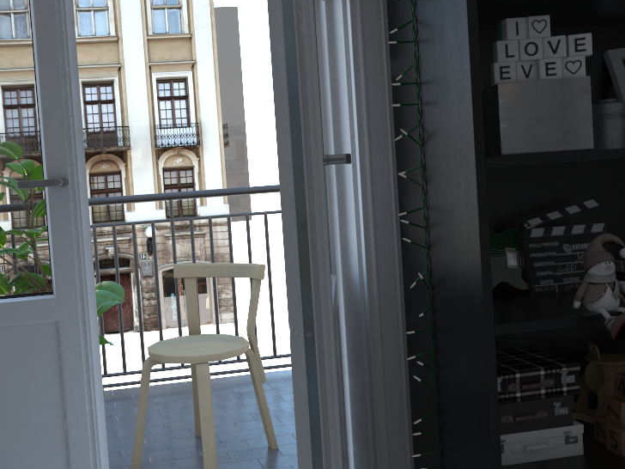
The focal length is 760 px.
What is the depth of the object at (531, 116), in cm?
148.4
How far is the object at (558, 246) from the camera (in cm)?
167.5
